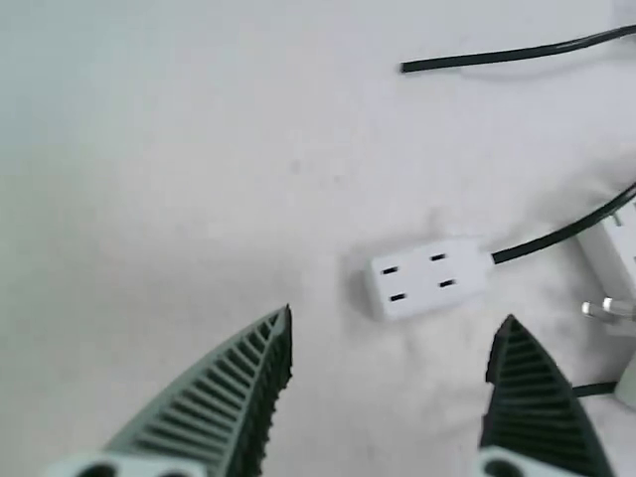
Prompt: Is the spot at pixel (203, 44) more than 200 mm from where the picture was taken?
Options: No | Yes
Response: Yes

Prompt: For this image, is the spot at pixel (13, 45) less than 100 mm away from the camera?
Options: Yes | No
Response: No

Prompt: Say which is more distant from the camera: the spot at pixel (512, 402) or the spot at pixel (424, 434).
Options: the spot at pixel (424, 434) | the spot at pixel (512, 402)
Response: the spot at pixel (424, 434)

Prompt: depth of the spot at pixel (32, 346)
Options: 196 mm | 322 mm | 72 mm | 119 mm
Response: 196 mm

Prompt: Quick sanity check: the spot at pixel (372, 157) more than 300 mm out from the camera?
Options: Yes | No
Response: No

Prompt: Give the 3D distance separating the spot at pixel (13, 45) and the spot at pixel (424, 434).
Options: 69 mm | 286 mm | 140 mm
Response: 286 mm

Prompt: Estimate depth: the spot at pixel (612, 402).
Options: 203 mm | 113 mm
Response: 203 mm

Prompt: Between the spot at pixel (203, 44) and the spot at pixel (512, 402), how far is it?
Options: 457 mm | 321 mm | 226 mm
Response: 226 mm

